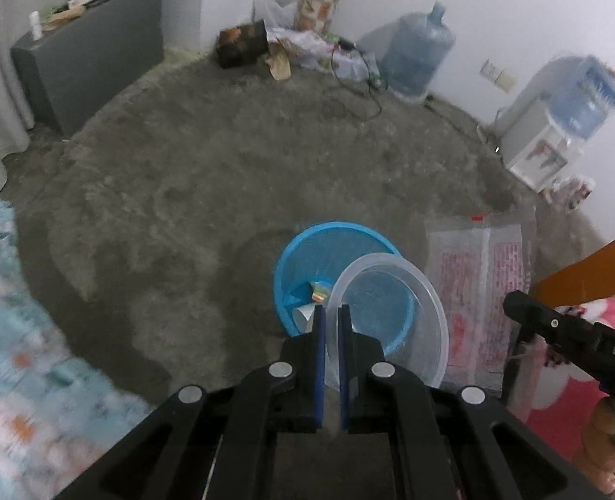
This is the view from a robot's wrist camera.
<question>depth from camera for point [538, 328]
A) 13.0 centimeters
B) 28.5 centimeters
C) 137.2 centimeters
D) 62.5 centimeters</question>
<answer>A</answer>
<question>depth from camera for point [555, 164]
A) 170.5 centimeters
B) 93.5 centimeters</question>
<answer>B</answer>
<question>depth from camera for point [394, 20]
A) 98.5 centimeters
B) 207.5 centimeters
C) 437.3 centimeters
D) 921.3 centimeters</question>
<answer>A</answer>
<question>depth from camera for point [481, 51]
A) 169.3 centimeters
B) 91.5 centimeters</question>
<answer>B</answer>
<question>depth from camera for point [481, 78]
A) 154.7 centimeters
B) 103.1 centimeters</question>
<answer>B</answer>
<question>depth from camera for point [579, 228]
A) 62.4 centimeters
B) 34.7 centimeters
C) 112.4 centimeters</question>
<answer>C</answer>
